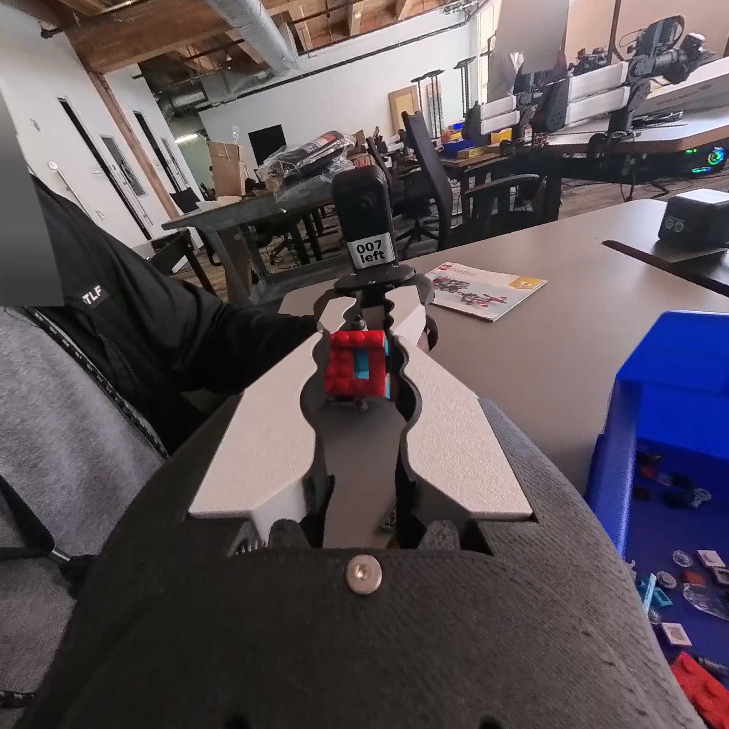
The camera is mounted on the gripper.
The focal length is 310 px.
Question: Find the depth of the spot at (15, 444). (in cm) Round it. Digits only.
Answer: 20

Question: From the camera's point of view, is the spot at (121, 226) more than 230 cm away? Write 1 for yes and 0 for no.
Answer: 1

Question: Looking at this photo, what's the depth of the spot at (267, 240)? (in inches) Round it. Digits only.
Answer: 110

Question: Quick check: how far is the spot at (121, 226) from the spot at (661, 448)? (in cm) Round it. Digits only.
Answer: 542

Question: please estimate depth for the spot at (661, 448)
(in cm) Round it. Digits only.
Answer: 22

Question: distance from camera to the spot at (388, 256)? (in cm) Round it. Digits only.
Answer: 29

